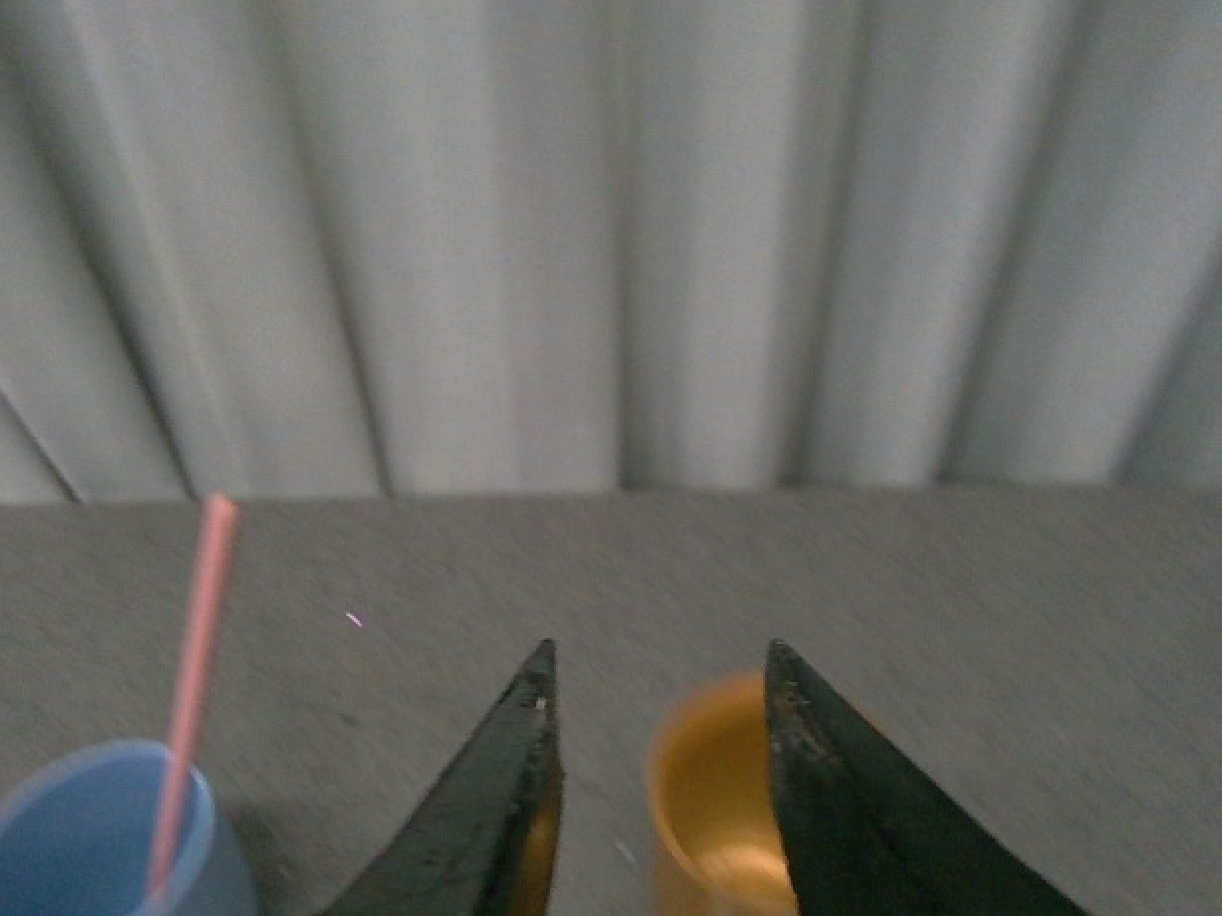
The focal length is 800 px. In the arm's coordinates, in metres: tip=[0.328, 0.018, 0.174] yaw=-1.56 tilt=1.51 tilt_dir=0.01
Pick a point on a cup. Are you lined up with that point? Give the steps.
Cup: at (105, 854)
Where the gripper would land if lowered vertically: below the picture
Gap right in the picture ≈ -0.196 m
Gap up in the picture ≈ 0.096 m
Picture right, in the arm's axes = (cos(yaw), sin(yaw)) = (cos(-1.56), sin(-1.56)) = (0.011, -1.000)
Picture up, in the arm's axes = (-sin(yaw), cos(yaw)) = (1.000, 0.011)
Move = gap right × picture right + gap up × picture up = -0.196 × (0.011, -1.000) + 0.096 × (1.000, 0.011) = (0.094, 0.197) m
Goal = tip + move = (0.328, 0.018) + (0.094, 0.197) = (0.422, 0.215) m
Length of the move = √(0.094² + 0.197²) = 0.218 m
Lined up (within 0.02 m)? 0.218 ≥ 0.02, so no
